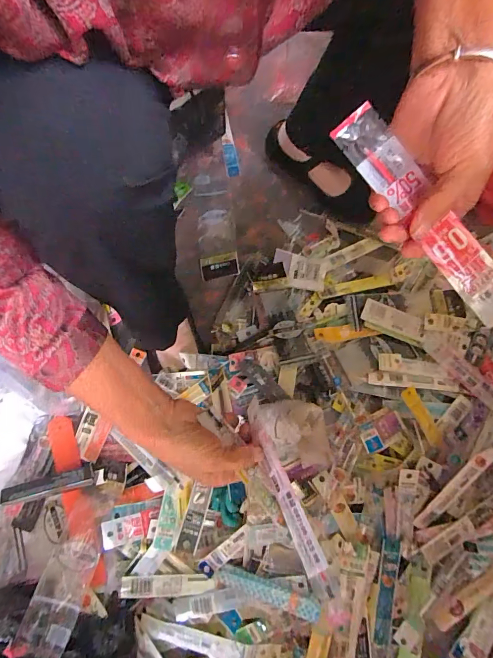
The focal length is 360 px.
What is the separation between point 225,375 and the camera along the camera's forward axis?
52.9cm

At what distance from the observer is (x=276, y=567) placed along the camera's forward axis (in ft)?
1.59

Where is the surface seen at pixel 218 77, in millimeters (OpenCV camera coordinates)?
(-17, -151, 216)

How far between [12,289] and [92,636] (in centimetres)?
44.2

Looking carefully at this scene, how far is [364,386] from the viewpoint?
1.800ft

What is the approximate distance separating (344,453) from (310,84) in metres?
0.52

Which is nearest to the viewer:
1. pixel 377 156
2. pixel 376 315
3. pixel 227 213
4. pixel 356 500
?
pixel 377 156

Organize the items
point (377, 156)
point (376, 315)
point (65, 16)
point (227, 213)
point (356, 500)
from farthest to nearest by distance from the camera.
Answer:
point (227, 213)
point (376, 315)
point (356, 500)
point (377, 156)
point (65, 16)

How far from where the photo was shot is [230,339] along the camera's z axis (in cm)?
57.4

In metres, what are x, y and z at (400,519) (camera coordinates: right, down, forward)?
(0.213, 0.266, 0.505)

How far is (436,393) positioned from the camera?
564 mm

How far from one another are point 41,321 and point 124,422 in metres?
0.11

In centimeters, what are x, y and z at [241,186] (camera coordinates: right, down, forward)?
(-1.0, -25.9, 65.4)

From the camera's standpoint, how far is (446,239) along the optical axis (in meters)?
0.27

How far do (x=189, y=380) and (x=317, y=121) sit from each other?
41.2cm

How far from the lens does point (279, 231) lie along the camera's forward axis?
2.098 ft

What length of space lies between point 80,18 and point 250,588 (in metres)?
0.58

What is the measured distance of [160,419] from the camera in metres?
0.33

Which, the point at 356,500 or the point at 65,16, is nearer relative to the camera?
the point at 65,16

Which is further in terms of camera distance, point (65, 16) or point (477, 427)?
point (477, 427)

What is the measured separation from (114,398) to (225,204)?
443 millimetres

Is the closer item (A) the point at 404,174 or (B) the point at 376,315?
(A) the point at 404,174

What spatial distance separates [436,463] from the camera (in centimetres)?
51.6
